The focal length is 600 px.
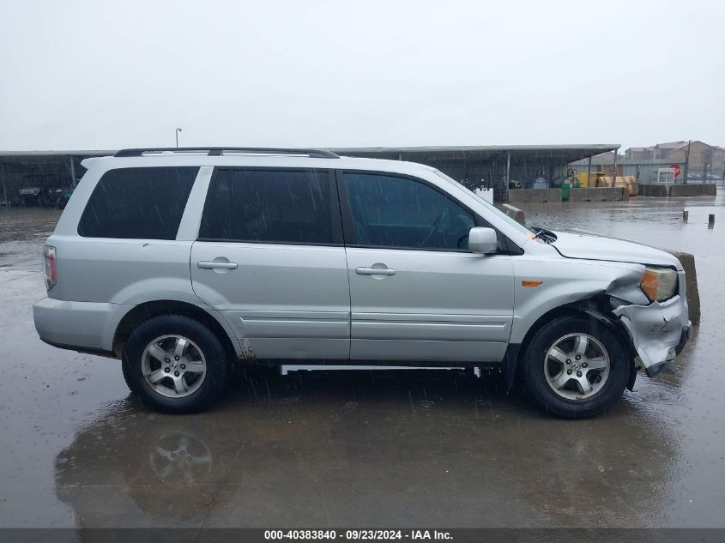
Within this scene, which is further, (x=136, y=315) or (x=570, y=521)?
(x=136, y=315)

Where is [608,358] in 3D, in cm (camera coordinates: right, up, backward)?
(180, -63, -437)

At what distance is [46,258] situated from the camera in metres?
4.56

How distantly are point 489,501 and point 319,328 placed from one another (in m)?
1.70

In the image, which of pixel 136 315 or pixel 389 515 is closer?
pixel 389 515

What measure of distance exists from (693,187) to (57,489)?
143 ft

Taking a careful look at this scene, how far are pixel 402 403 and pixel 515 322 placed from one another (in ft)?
3.70

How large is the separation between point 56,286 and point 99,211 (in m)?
0.65

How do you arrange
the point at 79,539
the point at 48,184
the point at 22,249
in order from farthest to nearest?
1. the point at 48,184
2. the point at 22,249
3. the point at 79,539

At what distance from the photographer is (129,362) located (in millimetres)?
4461

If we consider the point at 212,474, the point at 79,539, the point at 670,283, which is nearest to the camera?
the point at 79,539

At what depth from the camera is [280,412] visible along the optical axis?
4.62 m

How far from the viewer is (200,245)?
173 inches

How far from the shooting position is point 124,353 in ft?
14.6

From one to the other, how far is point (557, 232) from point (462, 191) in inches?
57.3

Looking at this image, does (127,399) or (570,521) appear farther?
(127,399)

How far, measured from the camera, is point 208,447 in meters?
4.04

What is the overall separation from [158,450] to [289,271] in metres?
1.50

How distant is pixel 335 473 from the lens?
3652mm

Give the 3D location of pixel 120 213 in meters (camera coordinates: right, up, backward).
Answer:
(-1.85, 0.44, -4.55)

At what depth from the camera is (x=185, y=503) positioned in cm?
336

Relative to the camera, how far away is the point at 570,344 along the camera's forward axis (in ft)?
14.5

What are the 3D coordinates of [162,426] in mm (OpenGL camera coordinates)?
(-1466, -1138, -4375)
